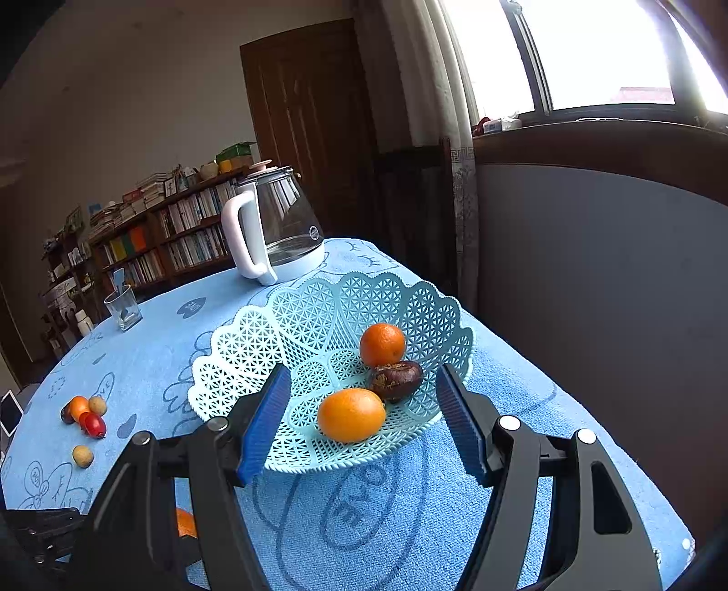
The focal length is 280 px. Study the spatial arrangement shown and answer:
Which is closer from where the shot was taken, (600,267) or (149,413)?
(149,413)

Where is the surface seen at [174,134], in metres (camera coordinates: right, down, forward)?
(-1.338, -1.179, 1.424)

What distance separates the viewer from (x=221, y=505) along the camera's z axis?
43mm

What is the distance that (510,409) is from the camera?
0.163 metres

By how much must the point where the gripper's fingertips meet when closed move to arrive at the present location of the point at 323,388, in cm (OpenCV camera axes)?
(-3.2, 3.9, 9.4)

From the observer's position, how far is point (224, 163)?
1453 millimetres

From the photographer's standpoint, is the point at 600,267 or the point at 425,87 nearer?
the point at 600,267

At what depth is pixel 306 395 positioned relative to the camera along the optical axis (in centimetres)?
22.0

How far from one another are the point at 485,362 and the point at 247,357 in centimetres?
21.0

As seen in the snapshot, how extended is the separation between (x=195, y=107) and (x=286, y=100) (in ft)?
2.266

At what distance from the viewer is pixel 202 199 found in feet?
5.151

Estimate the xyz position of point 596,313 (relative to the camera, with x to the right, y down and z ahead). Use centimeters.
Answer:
(57.4, 3.9, 49.9)

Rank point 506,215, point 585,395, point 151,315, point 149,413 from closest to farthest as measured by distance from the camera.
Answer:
point 149,413
point 151,315
point 585,395
point 506,215

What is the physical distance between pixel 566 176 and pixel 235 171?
168.4 centimetres

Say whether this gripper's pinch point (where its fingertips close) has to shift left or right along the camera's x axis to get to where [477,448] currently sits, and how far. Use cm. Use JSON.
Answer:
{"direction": "right", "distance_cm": 3.3}

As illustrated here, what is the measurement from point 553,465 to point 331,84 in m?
2.063

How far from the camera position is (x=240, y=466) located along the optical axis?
0.060 m

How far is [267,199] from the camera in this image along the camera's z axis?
1.361ft

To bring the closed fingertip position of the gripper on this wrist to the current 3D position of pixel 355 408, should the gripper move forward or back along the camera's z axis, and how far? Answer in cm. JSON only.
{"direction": "forward", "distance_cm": 3.3}

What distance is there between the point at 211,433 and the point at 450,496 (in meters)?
0.129

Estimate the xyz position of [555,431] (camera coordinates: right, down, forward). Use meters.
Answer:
(0.125, 0.086, 0.131)

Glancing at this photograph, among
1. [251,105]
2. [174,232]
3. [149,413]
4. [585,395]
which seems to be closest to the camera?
[149,413]

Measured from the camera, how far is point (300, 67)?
1.392m

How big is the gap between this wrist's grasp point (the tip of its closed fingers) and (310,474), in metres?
0.089

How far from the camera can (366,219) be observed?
1897 mm

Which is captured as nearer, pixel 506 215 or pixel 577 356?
pixel 577 356

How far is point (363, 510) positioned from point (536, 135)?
84.9 cm
